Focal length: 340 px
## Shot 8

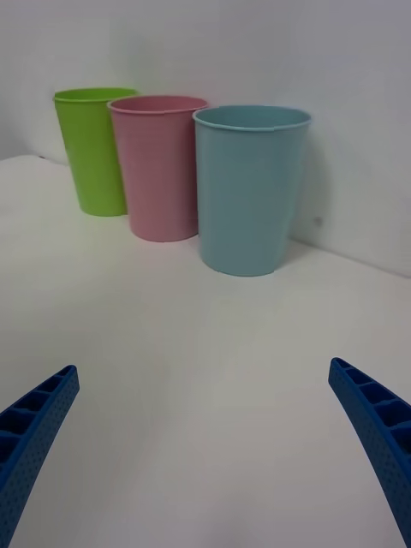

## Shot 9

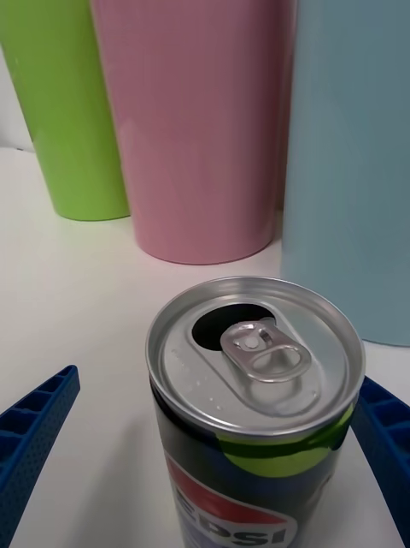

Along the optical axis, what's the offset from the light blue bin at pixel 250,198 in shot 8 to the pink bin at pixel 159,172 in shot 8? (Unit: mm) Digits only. 87
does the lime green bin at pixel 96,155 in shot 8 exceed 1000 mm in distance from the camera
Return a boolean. false
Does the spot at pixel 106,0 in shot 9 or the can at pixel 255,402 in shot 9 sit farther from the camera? spot at pixel 106,0 in shot 9
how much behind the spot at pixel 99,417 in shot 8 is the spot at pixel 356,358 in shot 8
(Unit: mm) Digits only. 60
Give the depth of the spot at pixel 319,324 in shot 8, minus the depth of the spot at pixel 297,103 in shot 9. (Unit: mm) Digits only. 248
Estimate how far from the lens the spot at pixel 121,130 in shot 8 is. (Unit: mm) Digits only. 523
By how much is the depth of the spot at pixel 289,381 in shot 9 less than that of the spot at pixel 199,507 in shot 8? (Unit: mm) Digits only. 197
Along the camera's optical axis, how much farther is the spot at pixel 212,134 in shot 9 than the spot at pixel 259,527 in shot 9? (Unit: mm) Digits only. 163
